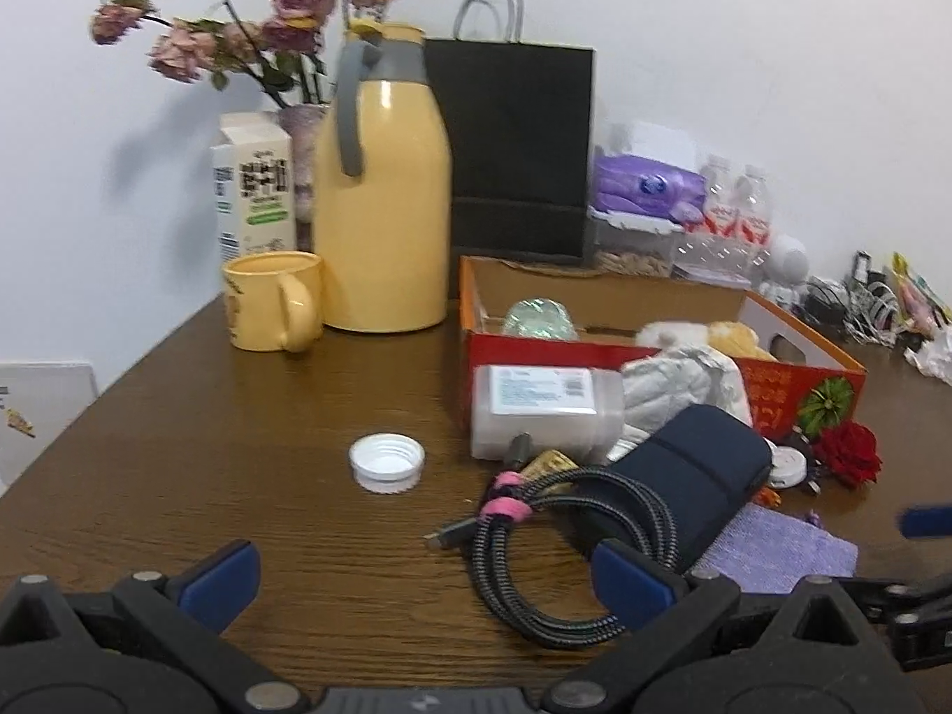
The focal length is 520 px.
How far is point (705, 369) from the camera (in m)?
0.30
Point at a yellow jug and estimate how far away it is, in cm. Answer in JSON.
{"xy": [381, 154], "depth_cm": 42.4}
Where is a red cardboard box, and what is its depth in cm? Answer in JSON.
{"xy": [813, 385], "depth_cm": 30.9}
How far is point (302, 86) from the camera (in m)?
0.51
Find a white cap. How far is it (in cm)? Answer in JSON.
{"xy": [386, 464], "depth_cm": 28.8}
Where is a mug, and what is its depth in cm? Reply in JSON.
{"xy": [273, 290], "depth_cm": 43.6}
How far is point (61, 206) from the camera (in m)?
0.68
